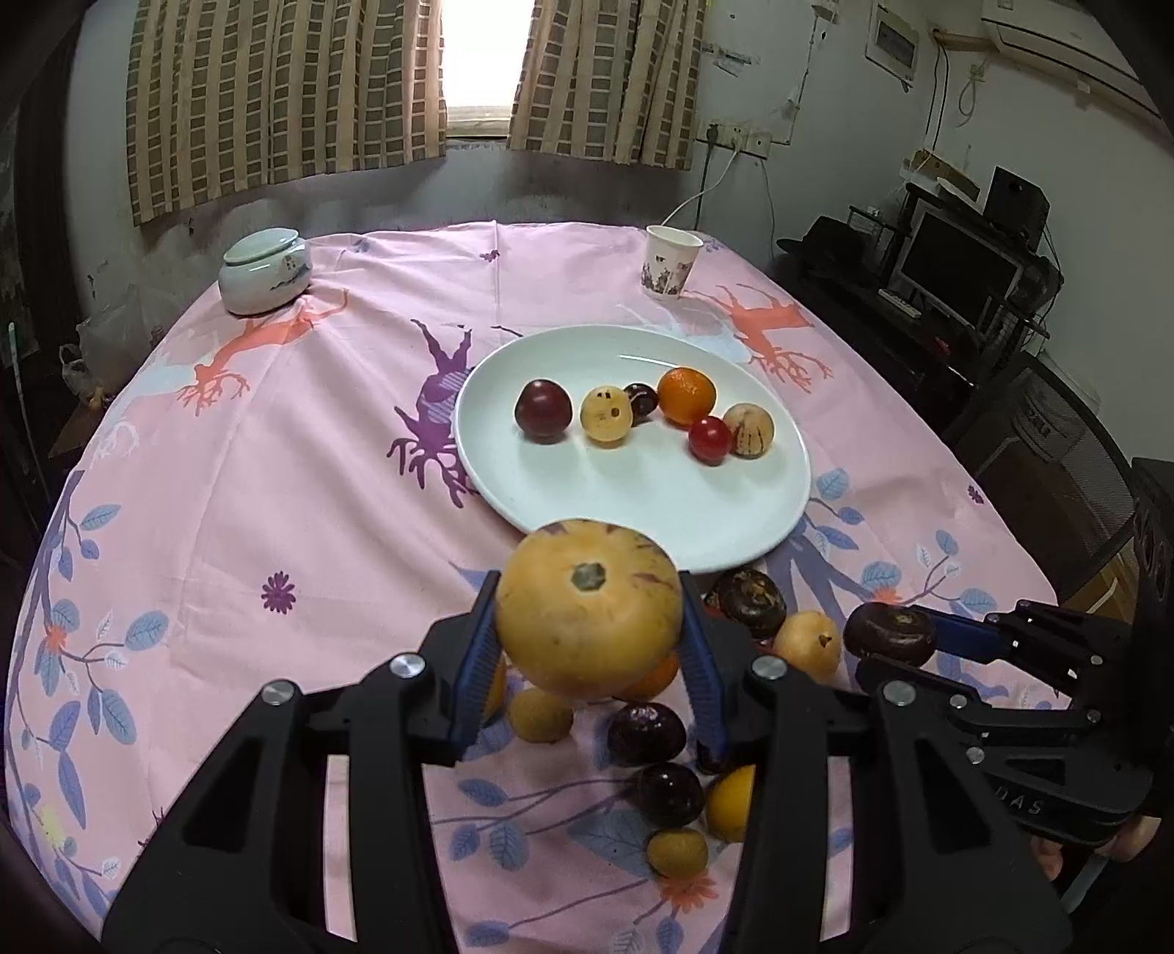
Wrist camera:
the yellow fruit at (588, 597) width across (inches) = 1.7
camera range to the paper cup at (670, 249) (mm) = 485
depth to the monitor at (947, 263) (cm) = 101.2
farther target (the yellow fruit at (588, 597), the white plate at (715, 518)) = white plate
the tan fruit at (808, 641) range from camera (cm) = 20.5
